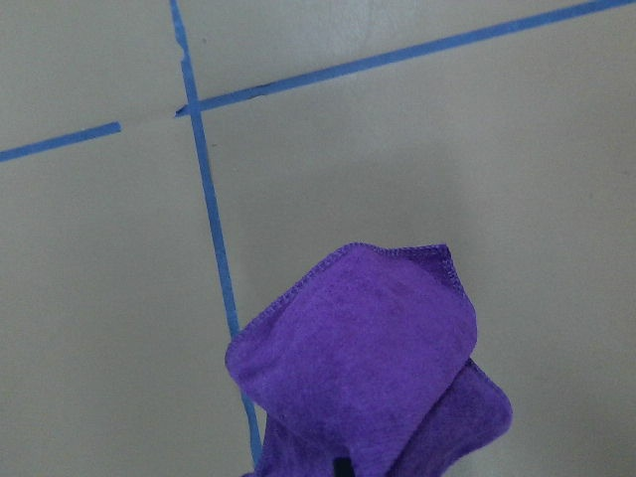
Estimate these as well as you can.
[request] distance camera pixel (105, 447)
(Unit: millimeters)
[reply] 412
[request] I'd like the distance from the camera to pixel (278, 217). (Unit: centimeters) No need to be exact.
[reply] 40
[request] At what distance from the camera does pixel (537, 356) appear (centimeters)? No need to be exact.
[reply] 37
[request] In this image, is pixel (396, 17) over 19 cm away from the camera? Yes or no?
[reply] yes
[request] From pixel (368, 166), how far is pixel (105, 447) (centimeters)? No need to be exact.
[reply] 34
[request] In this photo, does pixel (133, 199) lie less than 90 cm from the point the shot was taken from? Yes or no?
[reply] yes
